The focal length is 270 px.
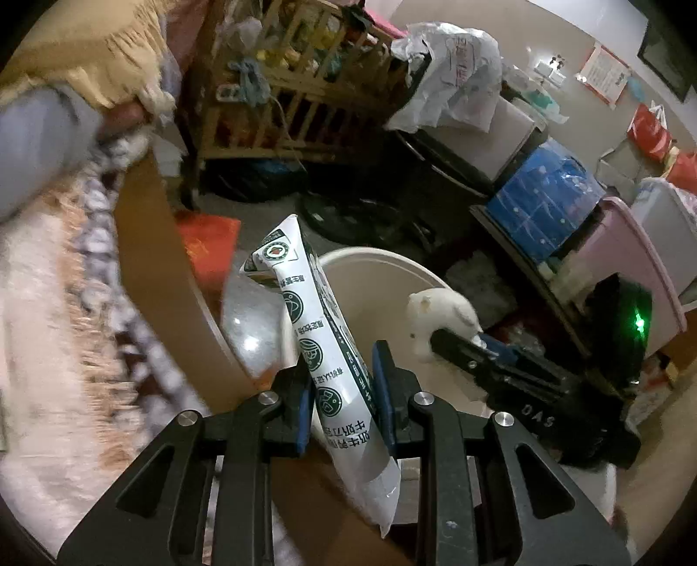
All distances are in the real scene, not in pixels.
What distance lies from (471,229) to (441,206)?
39.0 cm

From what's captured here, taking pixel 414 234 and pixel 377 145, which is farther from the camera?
pixel 414 234

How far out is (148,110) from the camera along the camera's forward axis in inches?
9.10

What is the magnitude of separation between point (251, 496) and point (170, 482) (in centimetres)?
2.2

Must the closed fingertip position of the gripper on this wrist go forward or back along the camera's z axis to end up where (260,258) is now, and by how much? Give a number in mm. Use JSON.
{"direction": "back", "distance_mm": 36}

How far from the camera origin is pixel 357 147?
1118 mm

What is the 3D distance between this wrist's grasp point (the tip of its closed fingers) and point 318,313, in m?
0.050

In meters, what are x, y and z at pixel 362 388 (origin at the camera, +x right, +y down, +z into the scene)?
(0.006, 0.036, 0.088)

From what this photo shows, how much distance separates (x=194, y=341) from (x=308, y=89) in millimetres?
912

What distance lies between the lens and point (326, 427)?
0.273 feet

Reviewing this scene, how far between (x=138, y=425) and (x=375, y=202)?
1289 mm

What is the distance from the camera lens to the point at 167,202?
24.3 centimetres

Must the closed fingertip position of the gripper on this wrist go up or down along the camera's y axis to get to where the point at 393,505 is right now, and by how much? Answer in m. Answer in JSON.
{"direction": "down", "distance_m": 0.054}

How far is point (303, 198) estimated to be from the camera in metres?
1.118

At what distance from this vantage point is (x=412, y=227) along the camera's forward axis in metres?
1.242

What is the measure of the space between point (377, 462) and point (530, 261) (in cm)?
86.1

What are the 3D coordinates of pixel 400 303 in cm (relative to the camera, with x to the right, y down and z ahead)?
(8.2, 2.8, 38.7)

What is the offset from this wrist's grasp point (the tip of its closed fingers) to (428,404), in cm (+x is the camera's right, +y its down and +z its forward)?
(2.6, 0.2, -5.6)

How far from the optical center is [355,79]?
2.609 feet

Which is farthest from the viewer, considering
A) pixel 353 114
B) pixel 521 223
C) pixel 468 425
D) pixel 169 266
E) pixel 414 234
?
pixel 414 234

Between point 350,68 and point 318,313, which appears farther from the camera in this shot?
point 350,68

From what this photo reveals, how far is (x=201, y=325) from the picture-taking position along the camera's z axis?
0.184 m

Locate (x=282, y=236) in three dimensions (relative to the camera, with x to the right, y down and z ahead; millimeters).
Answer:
(-24, -18, 101)

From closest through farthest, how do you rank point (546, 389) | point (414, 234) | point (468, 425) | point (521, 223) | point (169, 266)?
point (468, 425)
point (546, 389)
point (169, 266)
point (521, 223)
point (414, 234)

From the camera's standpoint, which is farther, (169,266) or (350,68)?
(350,68)

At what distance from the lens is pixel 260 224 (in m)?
0.952

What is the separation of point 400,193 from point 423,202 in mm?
124
